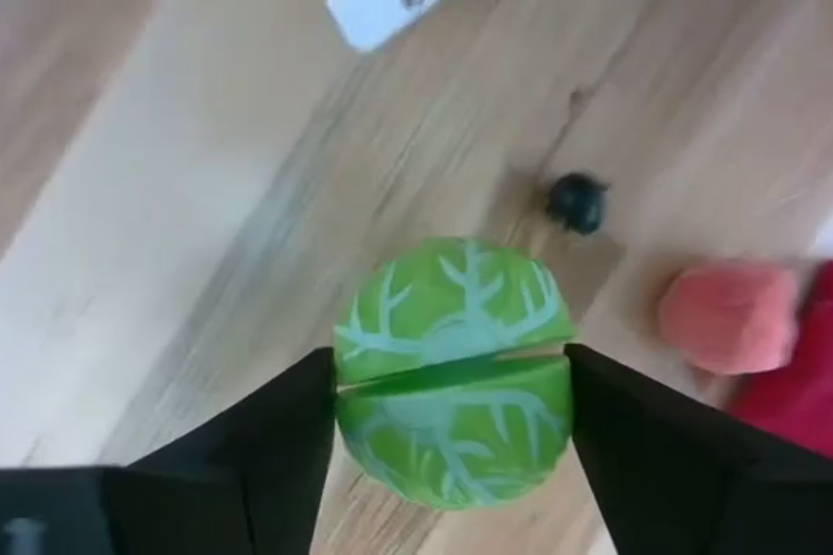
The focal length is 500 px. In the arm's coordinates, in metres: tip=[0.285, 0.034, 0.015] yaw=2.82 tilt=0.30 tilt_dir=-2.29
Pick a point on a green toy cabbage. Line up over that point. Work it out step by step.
Green toy cabbage: pixel (454, 392)
Where the gripper would land: (447, 369)
Gap right in the picture ≈ -0.003 m
Gap up in the picture ≈ 0.002 m
Picture right, in the arm's axes = (cos(yaw), sin(yaw)) = (cos(2.82), sin(2.82)) = (-0.949, 0.316)
Picture up, in the arm's axes = (-sin(yaw), cos(yaw)) = (-0.316, -0.949)
Move = gap right * picture right + gap up * picture up = -0.003 * (-0.949, 0.316) + 0.002 * (-0.316, -0.949) = (0.002, -0.003) m
New position = tip + move = (0.285, 0.034) + (0.002, -0.003) = (0.287, 0.031) m
Length of the move = sqrt(0.002^2 + (-0.003)^2) = 0.004 m
Lined up already (within 0.02 m)? 0.004 < 0.02, so yes
